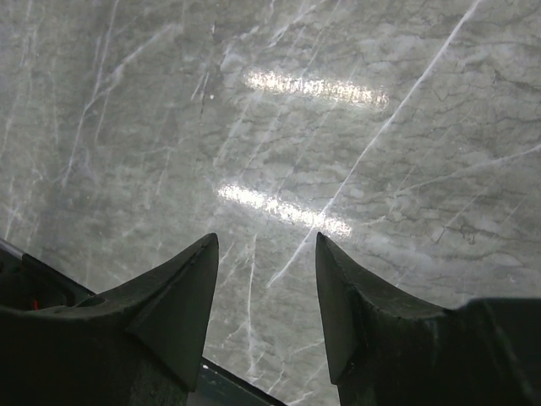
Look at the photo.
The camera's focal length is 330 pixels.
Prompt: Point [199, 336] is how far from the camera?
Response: That's 4.5 in.

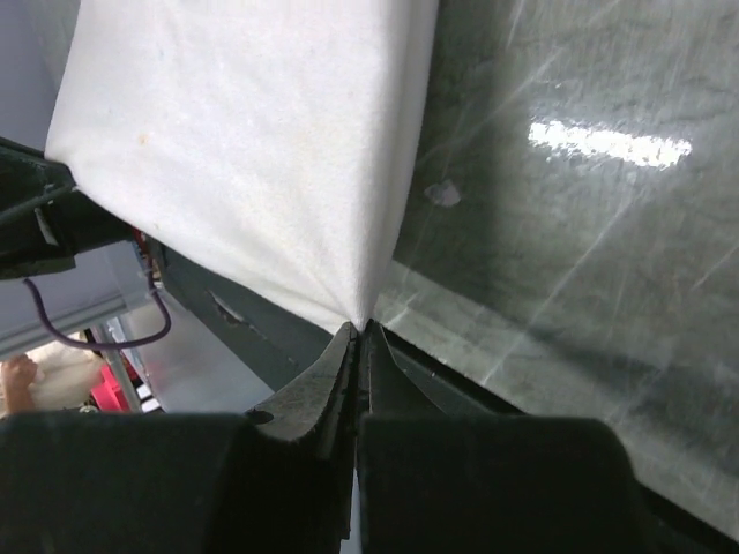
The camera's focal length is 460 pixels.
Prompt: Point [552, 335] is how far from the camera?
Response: That's 5.6 in.

